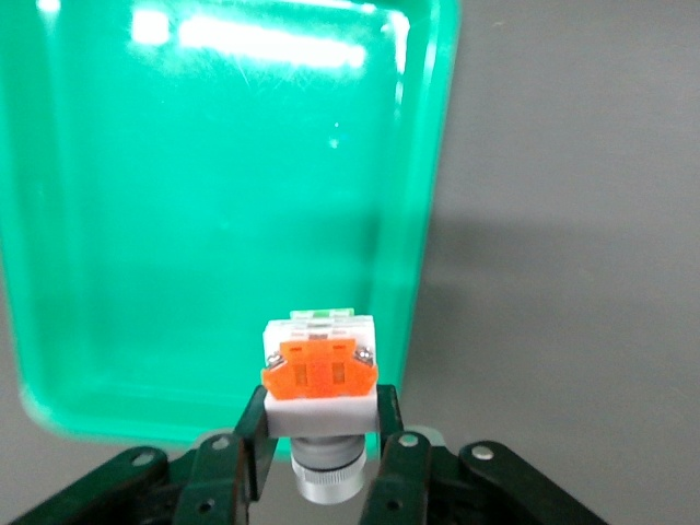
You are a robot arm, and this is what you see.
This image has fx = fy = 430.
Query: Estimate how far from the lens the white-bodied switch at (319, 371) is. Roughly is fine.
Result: 13 cm.
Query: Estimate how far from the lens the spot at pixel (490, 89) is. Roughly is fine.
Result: 26 cm.
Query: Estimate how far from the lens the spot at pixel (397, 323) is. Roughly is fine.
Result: 28 cm.
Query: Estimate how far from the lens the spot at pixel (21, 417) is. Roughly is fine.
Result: 34 cm.
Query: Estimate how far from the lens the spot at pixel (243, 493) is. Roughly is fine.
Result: 10 cm.
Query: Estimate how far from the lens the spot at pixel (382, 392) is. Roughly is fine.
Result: 15 cm.
